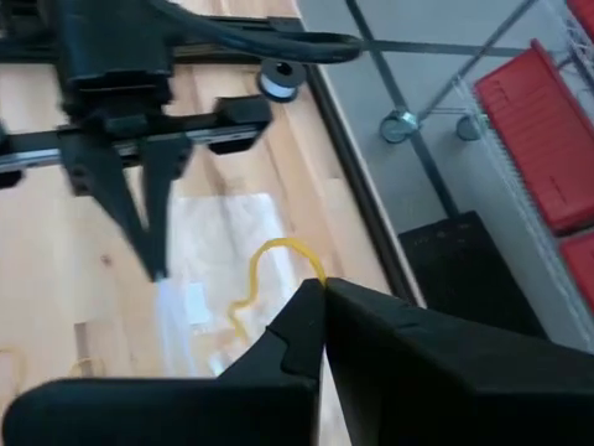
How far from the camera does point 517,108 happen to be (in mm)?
1270

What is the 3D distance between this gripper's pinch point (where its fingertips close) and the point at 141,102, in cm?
16.6

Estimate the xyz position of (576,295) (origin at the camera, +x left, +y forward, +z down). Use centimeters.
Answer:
(-76.6, 112.0, 19.9)

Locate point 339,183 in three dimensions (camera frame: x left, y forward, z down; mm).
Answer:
(-59, 560, -54)

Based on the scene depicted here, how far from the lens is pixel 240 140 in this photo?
0.284m

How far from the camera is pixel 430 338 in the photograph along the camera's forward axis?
2.40 inches

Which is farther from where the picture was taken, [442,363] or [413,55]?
[413,55]

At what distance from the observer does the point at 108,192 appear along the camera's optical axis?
21.1cm

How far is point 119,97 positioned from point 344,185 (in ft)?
1.273

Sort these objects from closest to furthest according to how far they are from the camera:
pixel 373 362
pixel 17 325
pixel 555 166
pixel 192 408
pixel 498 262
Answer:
pixel 192 408 < pixel 373 362 < pixel 17 325 < pixel 498 262 < pixel 555 166

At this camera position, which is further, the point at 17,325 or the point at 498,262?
the point at 498,262

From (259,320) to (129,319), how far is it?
13.5 centimetres

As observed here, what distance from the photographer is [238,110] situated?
0.243 m

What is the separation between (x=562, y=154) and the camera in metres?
1.176

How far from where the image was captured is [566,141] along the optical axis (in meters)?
1.175

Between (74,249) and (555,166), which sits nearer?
(74,249)

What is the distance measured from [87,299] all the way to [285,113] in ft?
1.182

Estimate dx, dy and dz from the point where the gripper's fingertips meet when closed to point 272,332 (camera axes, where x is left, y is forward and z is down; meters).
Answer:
(0.011, -0.038, 0.000)

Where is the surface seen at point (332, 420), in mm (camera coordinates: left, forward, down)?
(-37, 421, 208)

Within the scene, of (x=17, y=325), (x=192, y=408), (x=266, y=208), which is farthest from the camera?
(x=266, y=208)

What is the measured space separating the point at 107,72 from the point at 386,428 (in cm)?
19.3

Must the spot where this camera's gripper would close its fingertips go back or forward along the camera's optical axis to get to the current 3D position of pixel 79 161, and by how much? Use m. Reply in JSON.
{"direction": "forward", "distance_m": 0.093}

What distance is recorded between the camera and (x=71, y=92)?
0.201 metres

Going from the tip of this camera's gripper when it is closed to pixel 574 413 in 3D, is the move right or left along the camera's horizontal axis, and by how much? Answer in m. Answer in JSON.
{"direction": "right", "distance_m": 0.018}

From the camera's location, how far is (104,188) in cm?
21.0

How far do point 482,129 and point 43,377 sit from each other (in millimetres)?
1400

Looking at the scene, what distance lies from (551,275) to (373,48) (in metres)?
1.329
